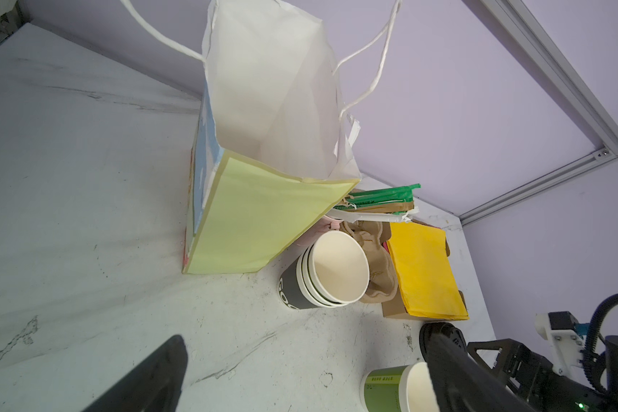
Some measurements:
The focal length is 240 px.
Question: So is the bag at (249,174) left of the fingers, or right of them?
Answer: left

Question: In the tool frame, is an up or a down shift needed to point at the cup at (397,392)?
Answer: down

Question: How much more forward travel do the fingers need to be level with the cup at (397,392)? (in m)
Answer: 0.131 meters

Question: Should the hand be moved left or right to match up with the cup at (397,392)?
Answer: right

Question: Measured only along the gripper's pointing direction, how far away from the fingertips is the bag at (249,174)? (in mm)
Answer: 93 millimeters

